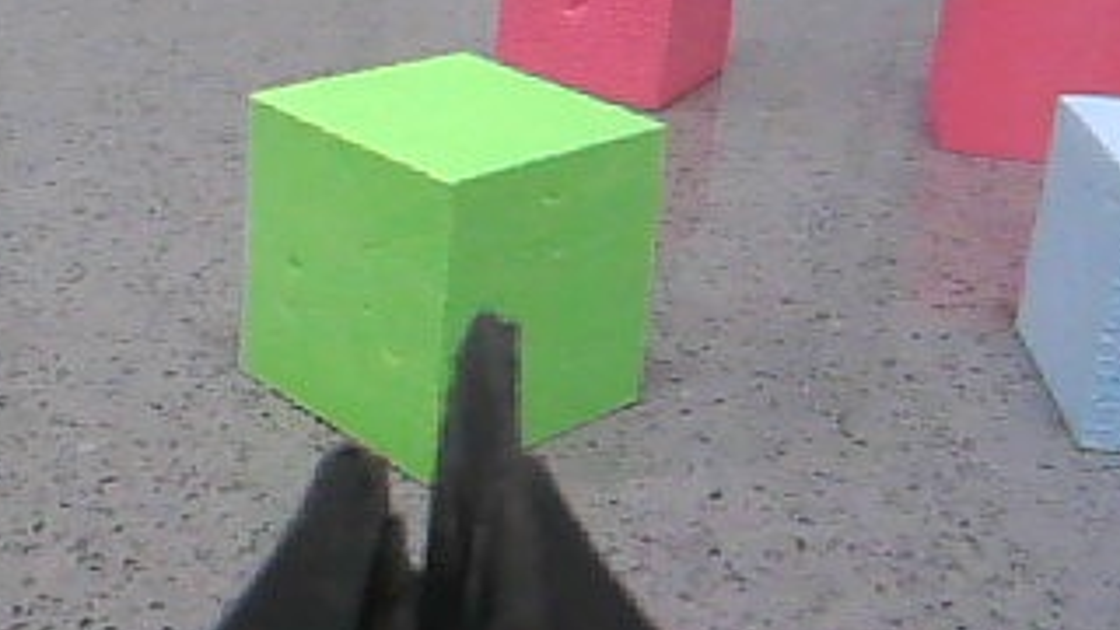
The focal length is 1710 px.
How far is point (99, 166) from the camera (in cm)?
46.9
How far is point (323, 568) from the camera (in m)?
0.104
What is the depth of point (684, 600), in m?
0.292
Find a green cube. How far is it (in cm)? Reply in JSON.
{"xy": [449, 264], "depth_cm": 30.5}
